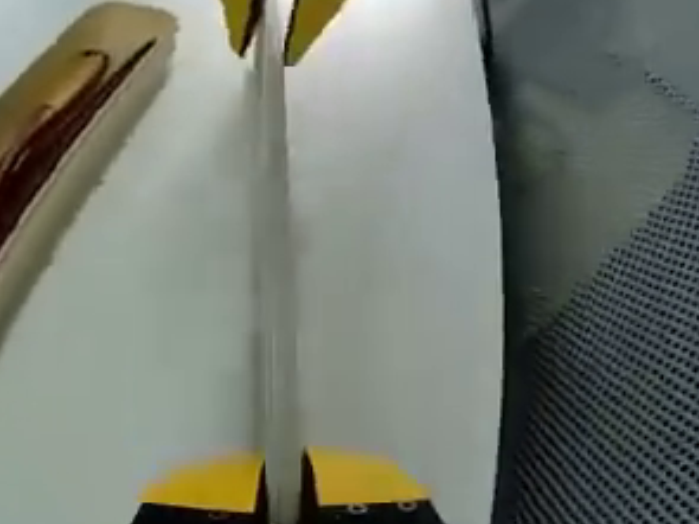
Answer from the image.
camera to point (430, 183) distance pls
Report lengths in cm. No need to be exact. 23 cm
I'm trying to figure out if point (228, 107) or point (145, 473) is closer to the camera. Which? point (145, 473)
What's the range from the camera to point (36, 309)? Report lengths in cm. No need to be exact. 15 cm
